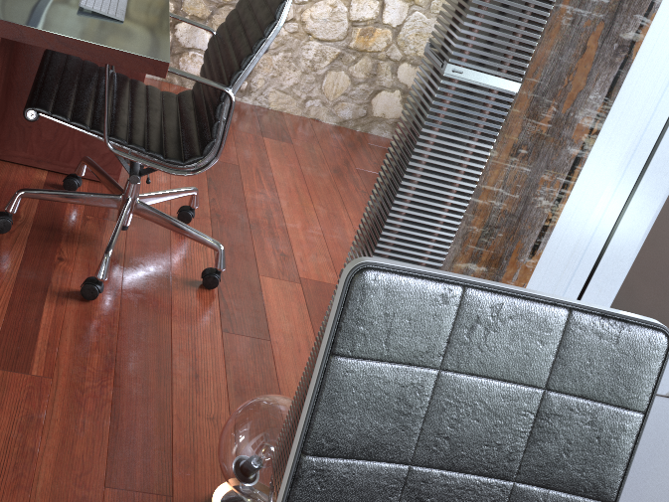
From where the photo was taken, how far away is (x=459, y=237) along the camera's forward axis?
135cm

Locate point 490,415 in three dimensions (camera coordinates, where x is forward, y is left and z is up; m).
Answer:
(1.08, -0.19, -0.19)

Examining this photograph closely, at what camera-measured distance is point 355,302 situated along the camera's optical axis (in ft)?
3.25

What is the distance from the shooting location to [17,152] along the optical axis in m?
2.91

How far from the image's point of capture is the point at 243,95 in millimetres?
4264

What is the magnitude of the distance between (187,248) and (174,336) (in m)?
0.51

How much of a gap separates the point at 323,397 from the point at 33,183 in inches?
83.5

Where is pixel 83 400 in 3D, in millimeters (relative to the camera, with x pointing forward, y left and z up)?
(2032, 580, -343)

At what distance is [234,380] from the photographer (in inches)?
90.2

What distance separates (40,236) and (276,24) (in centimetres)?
97

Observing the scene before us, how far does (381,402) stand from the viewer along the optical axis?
1.04 metres

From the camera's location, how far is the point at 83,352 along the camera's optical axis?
218 centimetres

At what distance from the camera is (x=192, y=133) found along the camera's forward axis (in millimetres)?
2448

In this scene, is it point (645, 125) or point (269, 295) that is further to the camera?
point (269, 295)

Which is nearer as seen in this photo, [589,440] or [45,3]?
[589,440]

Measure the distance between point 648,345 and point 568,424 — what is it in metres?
0.14

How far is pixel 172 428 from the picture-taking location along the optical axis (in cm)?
205

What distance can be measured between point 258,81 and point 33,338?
236 centimetres

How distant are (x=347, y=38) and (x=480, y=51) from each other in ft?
10.3

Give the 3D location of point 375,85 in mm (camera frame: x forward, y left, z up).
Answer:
(4363, -204, 824)

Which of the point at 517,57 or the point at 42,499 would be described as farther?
the point at 42,499

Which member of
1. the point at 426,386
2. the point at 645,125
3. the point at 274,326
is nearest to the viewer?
the point at 426,386

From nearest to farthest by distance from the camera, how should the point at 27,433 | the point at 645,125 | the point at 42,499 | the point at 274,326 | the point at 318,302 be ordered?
the point at 645,125 < the point at 42,499 < the point at 27,433 < the point at 274,326 < the point at 318,302
